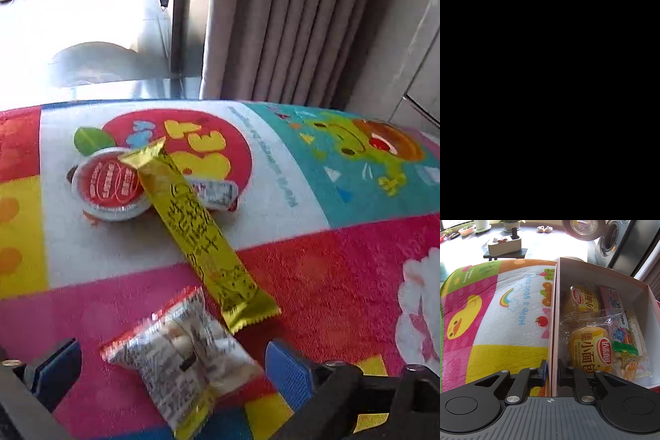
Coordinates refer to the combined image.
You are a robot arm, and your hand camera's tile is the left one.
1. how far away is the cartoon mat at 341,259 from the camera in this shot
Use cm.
24.9 centimetres
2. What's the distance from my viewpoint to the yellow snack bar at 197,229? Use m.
0.220 metres
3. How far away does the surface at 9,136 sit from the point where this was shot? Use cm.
26.9 centimetres
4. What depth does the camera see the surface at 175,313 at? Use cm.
18.2 centimetres
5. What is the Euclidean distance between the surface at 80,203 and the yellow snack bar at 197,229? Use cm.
7.9 centimetres
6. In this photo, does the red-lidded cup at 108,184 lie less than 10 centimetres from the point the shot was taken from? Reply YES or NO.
NO
